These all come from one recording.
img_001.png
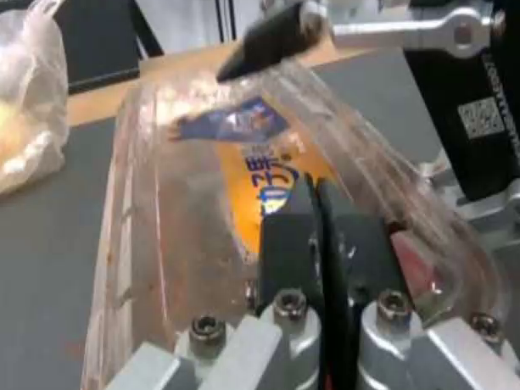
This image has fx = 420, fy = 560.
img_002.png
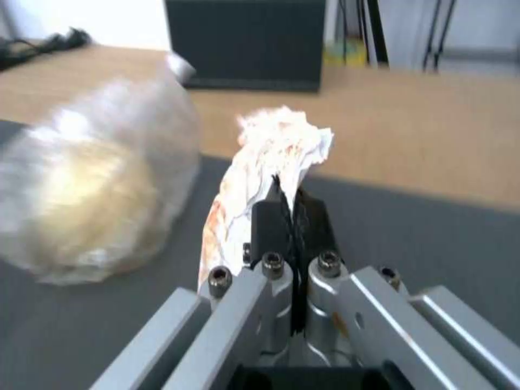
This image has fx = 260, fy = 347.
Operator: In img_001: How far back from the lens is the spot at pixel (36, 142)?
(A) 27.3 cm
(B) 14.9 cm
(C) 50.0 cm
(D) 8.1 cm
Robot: A
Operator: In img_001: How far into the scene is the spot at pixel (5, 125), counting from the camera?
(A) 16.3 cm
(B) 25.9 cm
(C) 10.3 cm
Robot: B
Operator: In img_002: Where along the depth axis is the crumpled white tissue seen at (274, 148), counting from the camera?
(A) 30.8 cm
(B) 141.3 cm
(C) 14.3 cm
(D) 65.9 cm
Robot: C
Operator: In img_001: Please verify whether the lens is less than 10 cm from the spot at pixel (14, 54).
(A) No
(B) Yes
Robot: A
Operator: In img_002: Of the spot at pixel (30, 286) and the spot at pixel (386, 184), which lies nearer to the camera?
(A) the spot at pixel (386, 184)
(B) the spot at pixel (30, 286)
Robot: B
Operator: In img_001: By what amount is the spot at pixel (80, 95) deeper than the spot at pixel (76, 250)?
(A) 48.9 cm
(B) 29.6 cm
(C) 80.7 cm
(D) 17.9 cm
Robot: B
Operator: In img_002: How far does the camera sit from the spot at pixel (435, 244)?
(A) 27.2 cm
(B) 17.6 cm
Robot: B
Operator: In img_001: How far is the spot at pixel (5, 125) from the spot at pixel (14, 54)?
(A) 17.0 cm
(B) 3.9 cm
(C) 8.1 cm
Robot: B
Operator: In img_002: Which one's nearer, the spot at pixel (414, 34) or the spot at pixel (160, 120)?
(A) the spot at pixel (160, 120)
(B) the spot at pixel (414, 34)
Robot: A
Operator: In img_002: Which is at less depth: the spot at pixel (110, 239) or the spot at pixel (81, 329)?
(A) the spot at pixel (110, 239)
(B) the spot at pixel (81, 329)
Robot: B
